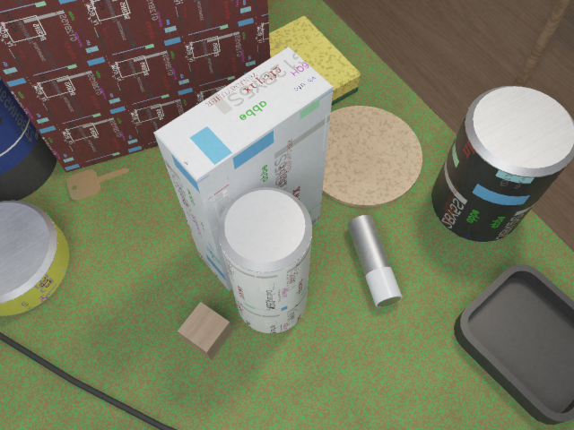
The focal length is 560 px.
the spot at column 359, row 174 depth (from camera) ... 477 millimeters.
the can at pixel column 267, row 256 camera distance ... 302 millimeters.
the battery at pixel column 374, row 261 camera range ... 423 millimeters.
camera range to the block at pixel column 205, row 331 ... 393 millimeters.
